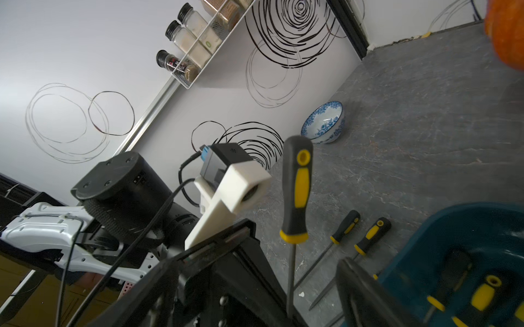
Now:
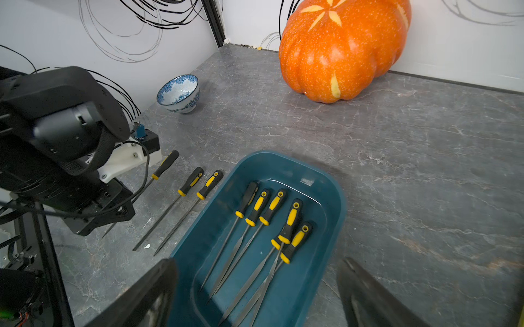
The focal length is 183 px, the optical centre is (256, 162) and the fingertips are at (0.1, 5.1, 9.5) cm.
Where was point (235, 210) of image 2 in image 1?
[424, 291]
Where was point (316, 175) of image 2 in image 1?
out of view
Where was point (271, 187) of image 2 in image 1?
[510, 269]
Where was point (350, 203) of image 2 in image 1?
out of view
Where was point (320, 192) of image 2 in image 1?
out of view
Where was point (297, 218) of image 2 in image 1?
out of view
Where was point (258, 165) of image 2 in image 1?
[470, 225]
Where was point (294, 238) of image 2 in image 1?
out of view
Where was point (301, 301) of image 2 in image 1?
out of view
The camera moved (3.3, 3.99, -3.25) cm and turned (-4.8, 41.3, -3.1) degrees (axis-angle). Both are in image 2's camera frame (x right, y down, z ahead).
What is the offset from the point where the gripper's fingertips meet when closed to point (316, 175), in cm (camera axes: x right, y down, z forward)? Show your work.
Match in image 1: out of view, so can't triangulate
Depth ≈ 25.8 cm
Right of the camera = (x − centre x) × depth / focal length = (316 − 256) × 25.8 / 183 = 8.5 cm
Down from the camera = (y − centre y) × depth / focal length = (175 − 162) × 25.8 / 183 = 1.8 cm
Offset = (right, down, depth) − fingertips = (8.5, 1.8, 25.8) − (0.1, 5.1, 9.5) = (8.4, -3.3, 16.3) cm
Between the fingers? no
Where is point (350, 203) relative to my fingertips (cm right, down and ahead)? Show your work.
Match in image 1: out of view, so can't triangulate
Depth ≈ 28.2 cm
Right of the camera ≈ 14.5 cm
Down from the camera ≈ 5.9 cm
Offset = (right, down, depth) − fingertips = (14.5, 5.9, 28.2) − (0.1, 5.1, 9.5) = (14.4, 0.8, 18.7) cm
Between the fingers? no
